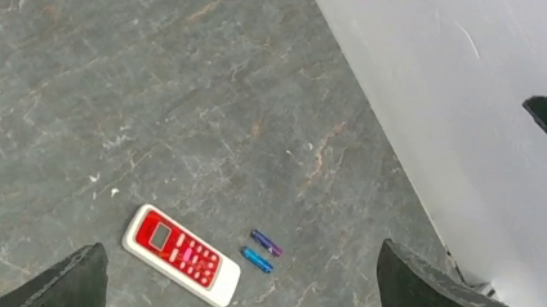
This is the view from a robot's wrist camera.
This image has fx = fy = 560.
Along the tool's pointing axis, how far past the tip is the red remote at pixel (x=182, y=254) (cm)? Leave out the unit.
23.1

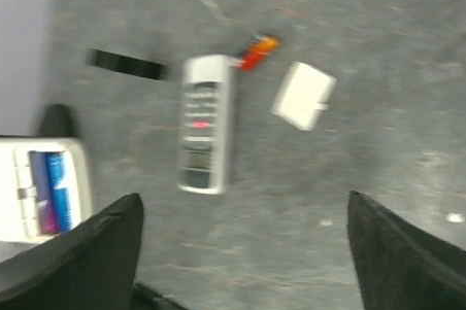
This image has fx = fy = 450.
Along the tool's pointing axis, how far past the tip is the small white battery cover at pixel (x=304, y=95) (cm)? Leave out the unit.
19.1

